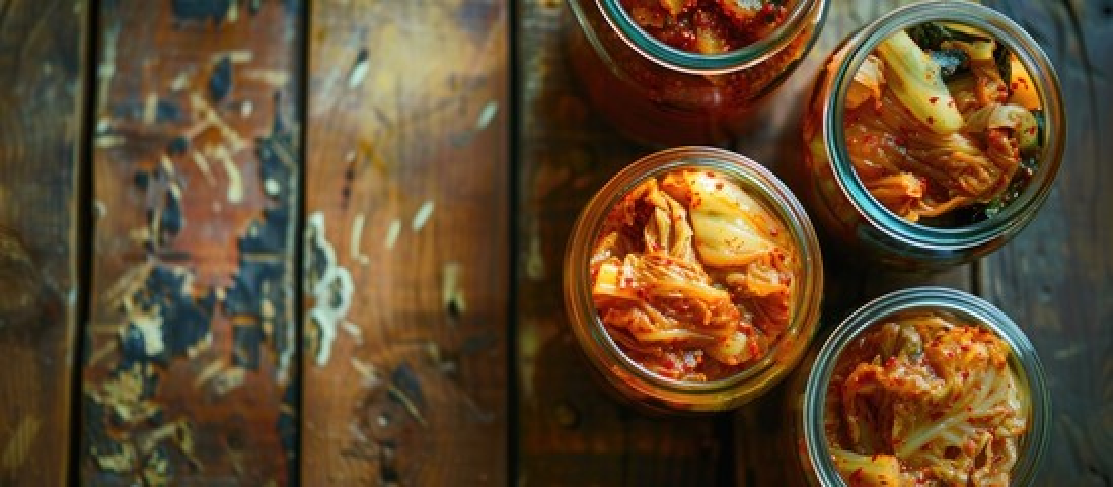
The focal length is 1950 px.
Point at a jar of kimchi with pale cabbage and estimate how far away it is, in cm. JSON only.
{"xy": [692, 281], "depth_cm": 70.9}
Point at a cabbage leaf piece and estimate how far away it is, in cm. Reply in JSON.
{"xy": [722, 218], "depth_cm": 71.8}
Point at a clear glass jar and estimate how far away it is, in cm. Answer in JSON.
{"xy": [759, 364], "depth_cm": 71.4}
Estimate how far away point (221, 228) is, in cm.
77.8
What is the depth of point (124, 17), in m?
0.78
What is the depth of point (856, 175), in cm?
71.9
